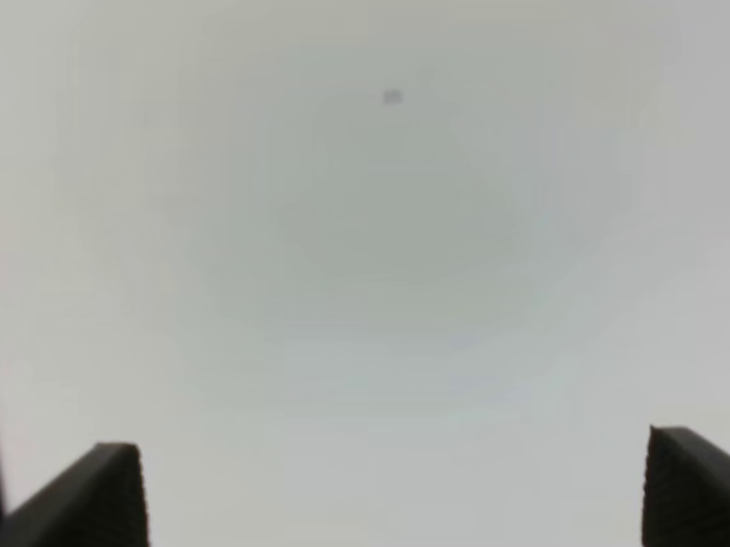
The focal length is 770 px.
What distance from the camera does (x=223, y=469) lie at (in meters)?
0.271

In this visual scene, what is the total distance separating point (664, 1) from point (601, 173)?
0.057m

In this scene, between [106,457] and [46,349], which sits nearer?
[106,457]

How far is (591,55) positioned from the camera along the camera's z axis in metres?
0.254

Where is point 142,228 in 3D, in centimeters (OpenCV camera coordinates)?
(-7.6, -1.5, 26.6)

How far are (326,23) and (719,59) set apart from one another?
12.7 cm

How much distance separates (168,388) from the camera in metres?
0.270

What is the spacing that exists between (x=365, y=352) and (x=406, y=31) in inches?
4.24

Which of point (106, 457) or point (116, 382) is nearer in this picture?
point (106, 457)

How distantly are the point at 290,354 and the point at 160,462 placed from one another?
0.196 ft

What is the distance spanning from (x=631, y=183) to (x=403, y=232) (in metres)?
0.076

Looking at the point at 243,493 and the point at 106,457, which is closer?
the point at 106,457

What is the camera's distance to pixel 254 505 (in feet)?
0.890

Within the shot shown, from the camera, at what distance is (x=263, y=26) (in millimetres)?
258

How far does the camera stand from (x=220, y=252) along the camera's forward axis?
26.5cm

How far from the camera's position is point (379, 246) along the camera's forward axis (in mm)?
263

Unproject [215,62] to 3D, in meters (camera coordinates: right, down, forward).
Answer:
(-0.050, -0.070, 0.260)

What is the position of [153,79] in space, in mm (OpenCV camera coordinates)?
(-70, -65, 261)

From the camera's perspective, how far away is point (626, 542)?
26.6cm

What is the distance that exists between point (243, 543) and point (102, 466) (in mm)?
180

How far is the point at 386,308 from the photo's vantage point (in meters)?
0.264
